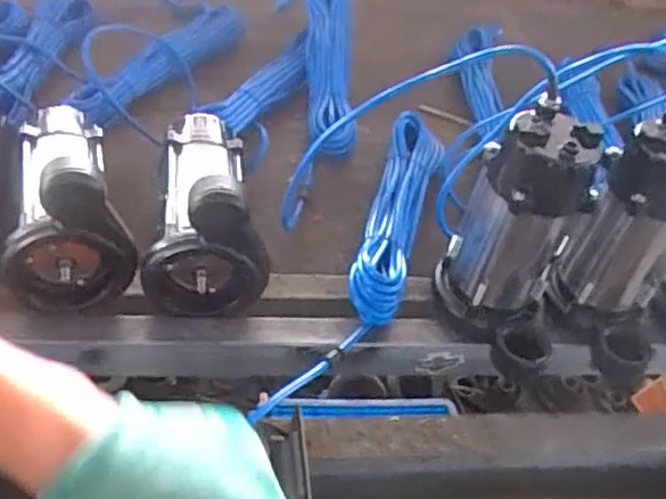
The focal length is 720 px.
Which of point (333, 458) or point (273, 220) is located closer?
point (333, 458)

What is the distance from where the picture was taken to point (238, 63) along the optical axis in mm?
1223

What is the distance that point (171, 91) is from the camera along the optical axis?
0.943 m

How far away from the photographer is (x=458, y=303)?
2.630 feet

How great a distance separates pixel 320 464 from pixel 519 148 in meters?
0.344

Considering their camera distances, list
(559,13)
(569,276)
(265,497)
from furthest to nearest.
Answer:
(559,13), (569,276), (265,497)

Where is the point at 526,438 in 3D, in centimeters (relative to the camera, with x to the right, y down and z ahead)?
(18.7, 18.2, 71.2)

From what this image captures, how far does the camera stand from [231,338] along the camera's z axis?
2.393 ft

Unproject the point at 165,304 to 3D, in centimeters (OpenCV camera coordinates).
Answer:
(-17.2, 5.7, 74.2)

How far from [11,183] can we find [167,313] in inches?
8.78

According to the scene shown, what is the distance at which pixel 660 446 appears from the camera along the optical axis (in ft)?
2.424

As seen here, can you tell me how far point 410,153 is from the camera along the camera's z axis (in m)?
0.927

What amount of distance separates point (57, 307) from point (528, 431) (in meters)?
0.480

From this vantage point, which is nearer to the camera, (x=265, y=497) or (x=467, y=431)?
(x=265, y=497)

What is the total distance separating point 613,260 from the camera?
76.0 centimetres

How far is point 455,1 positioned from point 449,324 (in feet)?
2.729

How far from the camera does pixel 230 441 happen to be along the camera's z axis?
1.163 ft

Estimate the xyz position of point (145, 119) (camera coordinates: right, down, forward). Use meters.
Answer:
(-0.243, -0.169, 0.929)

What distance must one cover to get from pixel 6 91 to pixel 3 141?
128 millimetres

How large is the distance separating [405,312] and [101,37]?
553 mm

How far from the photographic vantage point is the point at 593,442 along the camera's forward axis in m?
0.724

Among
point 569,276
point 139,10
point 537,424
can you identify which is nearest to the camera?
point 537,424

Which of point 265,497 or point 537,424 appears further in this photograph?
point 537,424
